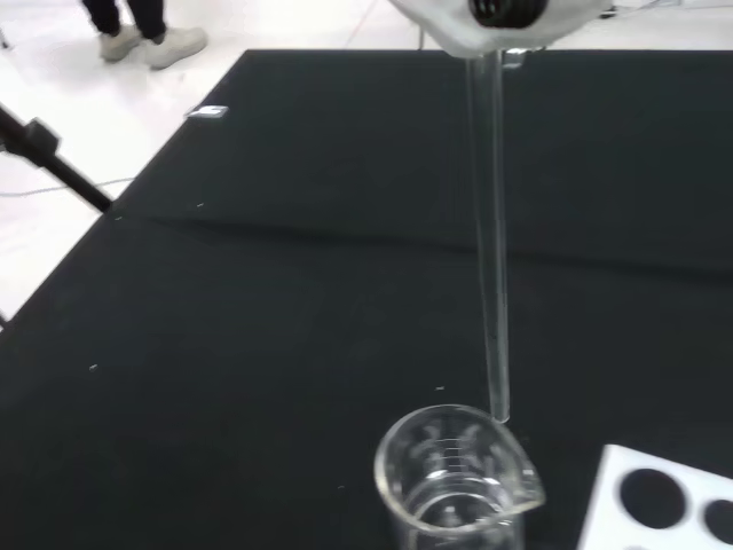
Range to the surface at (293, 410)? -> 49cm
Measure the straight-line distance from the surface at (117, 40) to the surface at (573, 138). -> 279cm
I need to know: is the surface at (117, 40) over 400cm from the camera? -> no
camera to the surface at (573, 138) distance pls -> 67cm
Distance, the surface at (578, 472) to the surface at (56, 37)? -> 335cm
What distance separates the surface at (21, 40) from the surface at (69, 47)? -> 33cm
